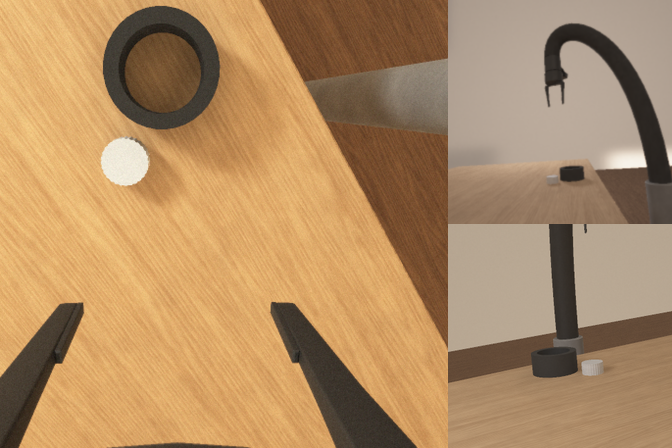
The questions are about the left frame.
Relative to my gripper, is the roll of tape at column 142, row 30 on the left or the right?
That's left.
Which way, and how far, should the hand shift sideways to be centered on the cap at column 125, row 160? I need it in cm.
That's 5.1 centimetres left.
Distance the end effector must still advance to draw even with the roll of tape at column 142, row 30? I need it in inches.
Looks like 10.5 inches.
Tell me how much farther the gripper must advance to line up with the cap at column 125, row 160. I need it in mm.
Close to 280 millimetres.
